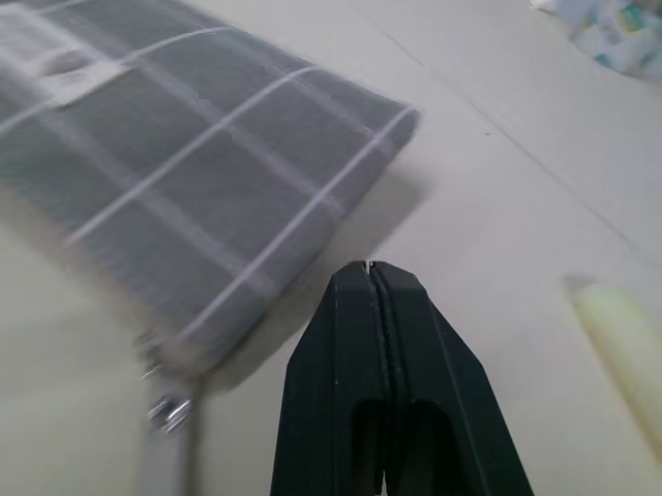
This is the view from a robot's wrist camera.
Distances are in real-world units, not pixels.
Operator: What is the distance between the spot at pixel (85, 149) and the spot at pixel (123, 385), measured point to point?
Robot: 6.5 centimetres
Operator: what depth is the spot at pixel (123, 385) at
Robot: 9.8 centimetres
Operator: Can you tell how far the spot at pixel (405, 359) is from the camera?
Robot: 6.3 centimetres
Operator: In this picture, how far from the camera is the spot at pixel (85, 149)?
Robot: 11.3 centimetres
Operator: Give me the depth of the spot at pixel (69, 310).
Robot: 10.4 centimetres
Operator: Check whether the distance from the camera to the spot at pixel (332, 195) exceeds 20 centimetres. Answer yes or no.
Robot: no
